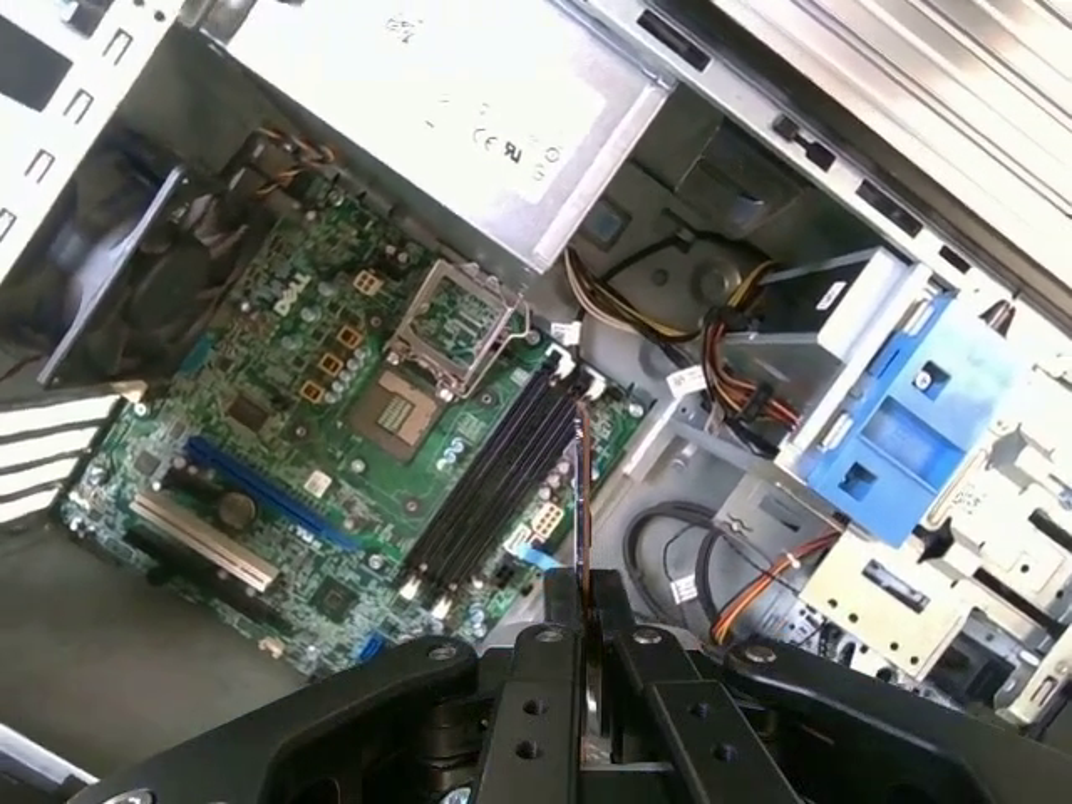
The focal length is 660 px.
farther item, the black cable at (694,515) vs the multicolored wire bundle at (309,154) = black cable
